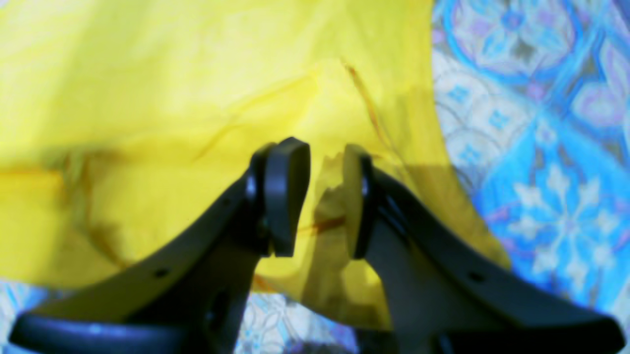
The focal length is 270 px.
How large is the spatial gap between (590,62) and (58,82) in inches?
16.40

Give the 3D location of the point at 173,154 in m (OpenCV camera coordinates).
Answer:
(-0.093, -0.015, 0.177)

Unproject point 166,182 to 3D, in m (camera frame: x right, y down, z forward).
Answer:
(-0.098, 0.003, 0.176)

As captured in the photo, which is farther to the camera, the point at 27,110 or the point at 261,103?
the point at 27,110

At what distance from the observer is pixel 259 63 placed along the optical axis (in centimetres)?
21.2

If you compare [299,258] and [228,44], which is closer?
[299,258]

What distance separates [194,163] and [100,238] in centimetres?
7.5

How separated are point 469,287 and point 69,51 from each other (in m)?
0.362

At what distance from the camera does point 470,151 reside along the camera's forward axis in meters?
0.165

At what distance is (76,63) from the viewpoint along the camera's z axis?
24.8cm

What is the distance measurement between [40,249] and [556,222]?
0.344 metres

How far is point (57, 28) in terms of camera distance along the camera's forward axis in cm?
26.8

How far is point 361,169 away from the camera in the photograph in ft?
0.306

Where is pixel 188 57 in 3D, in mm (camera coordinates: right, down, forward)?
(-108, -101, 227)

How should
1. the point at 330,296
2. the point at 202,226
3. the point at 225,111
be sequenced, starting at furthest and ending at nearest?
the point at 225,111
the point at 330,296
the point at 202,226

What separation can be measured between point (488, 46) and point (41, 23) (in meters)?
0.420

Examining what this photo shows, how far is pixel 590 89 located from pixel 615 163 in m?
0.047

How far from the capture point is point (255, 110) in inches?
7.00

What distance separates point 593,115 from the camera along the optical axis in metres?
0.158

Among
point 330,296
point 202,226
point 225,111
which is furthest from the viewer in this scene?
point 225,111

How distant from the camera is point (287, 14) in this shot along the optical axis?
0.722 feet

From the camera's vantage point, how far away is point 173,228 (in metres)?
0.169

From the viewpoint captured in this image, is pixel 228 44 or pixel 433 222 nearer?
pixel 433 222
